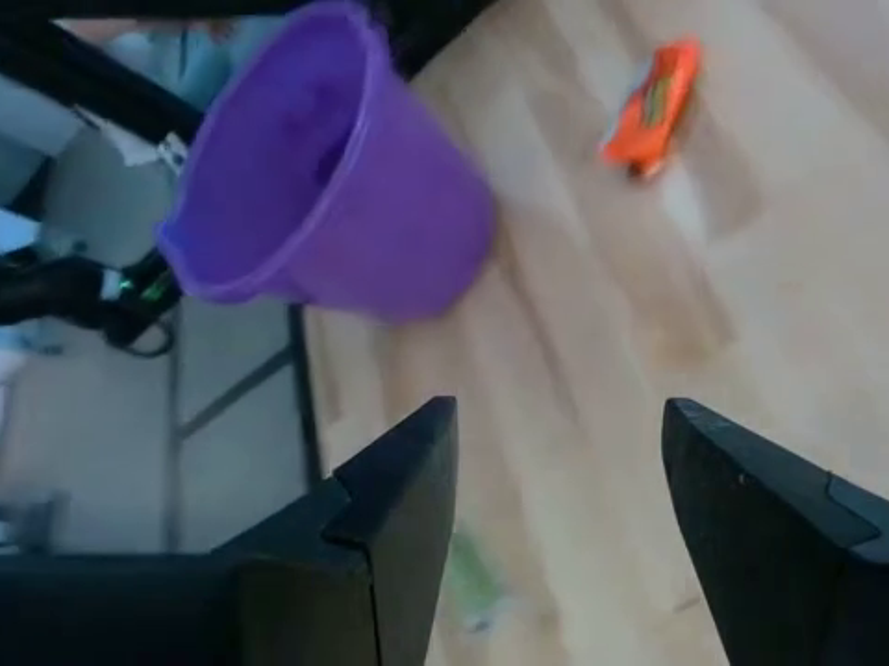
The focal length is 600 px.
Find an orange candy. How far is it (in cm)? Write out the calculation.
Position in the image: (651, 104)
Edges: (628, 166), (692, 39)
Size in the image = √((692 - 628)² + (166 - 39)²) = 142 px
Real size ≈ 7.9 cm
Distance = focal length · real size / size in the image = 600 · 7.9 / 142 = 33.4 cm
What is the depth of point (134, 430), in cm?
249.4
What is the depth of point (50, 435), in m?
3.027
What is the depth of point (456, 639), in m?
0.308
